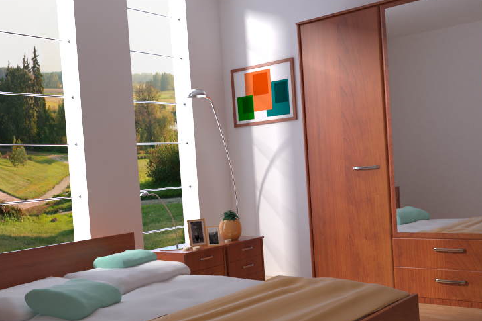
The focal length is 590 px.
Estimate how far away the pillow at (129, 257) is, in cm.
375.8
